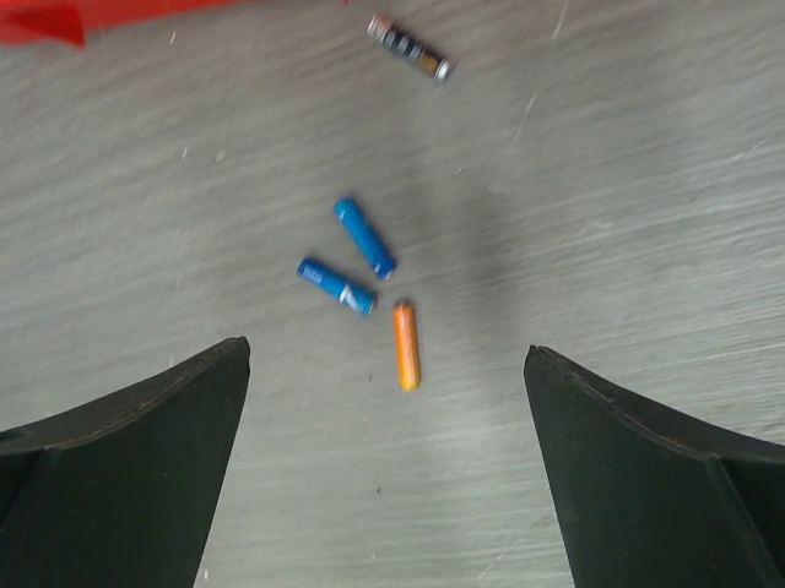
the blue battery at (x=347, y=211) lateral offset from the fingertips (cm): left: 2.0
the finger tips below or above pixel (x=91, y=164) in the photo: below
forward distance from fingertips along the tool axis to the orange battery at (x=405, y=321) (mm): 58
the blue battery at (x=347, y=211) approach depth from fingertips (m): 0.096
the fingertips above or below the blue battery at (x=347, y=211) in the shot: below
